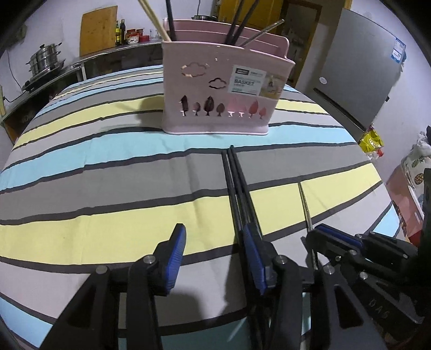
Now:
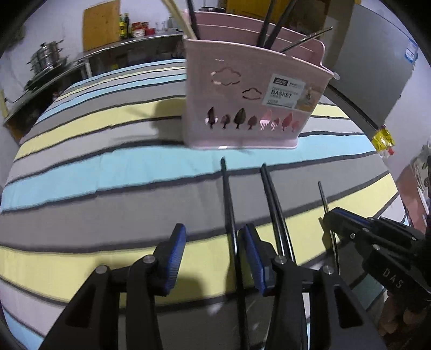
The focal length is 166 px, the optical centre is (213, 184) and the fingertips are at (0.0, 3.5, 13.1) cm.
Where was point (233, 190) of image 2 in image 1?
[200, 165]
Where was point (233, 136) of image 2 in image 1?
[205, 123]
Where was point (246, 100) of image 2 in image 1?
[212, 89]
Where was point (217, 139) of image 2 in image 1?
[191, 126]
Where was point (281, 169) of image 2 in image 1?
[248, 150]
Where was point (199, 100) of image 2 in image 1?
[173, 91]
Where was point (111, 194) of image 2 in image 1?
[96, 168]
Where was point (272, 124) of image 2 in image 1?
[239, 111]
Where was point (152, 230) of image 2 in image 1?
[126, 196]
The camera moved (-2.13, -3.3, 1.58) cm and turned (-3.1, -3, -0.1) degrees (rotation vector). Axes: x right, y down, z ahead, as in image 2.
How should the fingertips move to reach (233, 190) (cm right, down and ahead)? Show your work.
Same point in image 1: (200, 165)
Lens distortion: small
Corrected for the turn = (200, 165) rotated by (3.1, 3, 0.1) degrees = (209, 156)
Disparity in y = 156 - 190 = -34 px
Pixels from centre = 156 - 184 = -28 px
Depth = (focal length × move down - pixels from centre × move ahead) / disparity = (166 × (-3.3) - (-28) × 1.58) / (-34) = (-547.8 - (-44.24)) / (-34) = -503.56 / (-34) = 14.8 cm
Right of the camera = (x - centre x) × depth / focal length = (233 - 213) × 14.8 / 166 = 1.8 cm
Down from the camera = (y - centre y) × depth / focal length = (190 - 184) × 14.8 / 166 = 0.5 cm
From the fingertips = (right, down, depth) - fingertips = (1.8, 0.5, 14.8) - (0.0, 3.5, 13.1) = (1.8, -3.0, 1.7) cm
Between the fingers? no
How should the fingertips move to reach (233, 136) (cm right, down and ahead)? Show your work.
Same point in image 1: (205, 123)
Lens distortion: too large to triangulate
Depth ≈ 16.6 cm
Right of the camera ≈ 2.1 cm
Down from the camera ≈ -5.0 cm
From the fingertips = (right, down, depth) - fingertips = (2.1, -5.0, 16.6) - (0.0, 3.5, 13.1) = (2.1, -8.5, 3.5) cm
Between the fingers? no
